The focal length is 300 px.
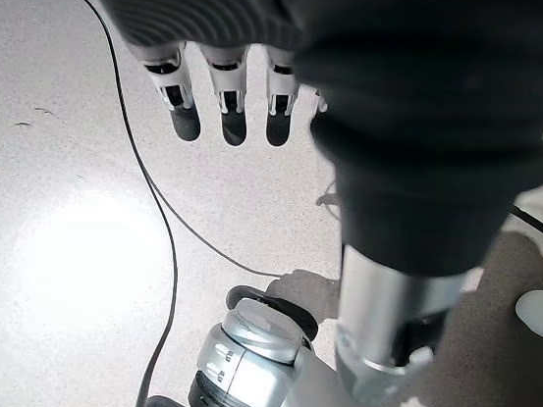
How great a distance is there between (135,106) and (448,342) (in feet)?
2.864

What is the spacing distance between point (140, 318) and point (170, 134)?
1.309ft

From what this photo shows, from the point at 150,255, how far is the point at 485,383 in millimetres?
774

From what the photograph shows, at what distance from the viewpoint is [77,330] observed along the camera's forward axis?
0.571m

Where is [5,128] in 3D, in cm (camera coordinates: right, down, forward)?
(-58.1, -16.2, 63.8)

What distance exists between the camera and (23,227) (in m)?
0.600

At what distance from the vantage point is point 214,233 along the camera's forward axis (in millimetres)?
642

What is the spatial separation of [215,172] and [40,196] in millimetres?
372

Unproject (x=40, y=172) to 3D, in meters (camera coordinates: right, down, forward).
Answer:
(-0.496, -0.067, 0.627)

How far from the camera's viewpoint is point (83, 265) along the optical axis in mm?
596

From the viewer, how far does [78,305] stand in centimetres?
58.0

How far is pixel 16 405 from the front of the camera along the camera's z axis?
538 millimetres

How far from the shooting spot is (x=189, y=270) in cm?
61.9

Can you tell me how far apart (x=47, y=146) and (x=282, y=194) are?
1.713 feet

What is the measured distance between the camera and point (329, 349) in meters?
0.628

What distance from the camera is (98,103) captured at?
66.7cm

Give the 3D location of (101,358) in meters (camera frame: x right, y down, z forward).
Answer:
(-0.339, 0.310, 0.566)

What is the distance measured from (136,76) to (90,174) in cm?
24.6
